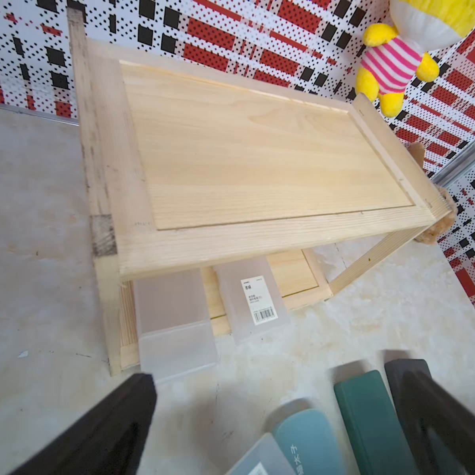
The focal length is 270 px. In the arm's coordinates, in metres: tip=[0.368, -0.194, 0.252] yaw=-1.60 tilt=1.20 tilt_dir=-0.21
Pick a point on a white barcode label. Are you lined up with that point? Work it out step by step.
White barcode label: at (255, 285)
Where the gripper would land, going straight down: (172, 440)
Gap right in the picture ≈ 0.059 m
Gap up in the picture ≈ 0.149 m
Picture right, in the arm's axes = (cos(yaw), sin(yaw)) = (cos(-1.60), sin(-1.60)) = (-0.029, -1.000)
Picture up, in the arm's axes = (-sin(yaw), cos(yaw)) = (1.000, -0.029)
Move = gap right × picture right + gap up × picture up = 0.059 × (-0.029, -1.000) + 0.149 × (1.000, -0.029) = (0.147, -0.063) m
New position = tip + move = (0.368, -0.194) + (0.147, -0.063) = (0.515, -0.257) m
Distance to move = √(0.147² + (-0.063)²) = 0.160 m
Lined up (within 0.02 m)? 0.160 ≥ 0.02, so no
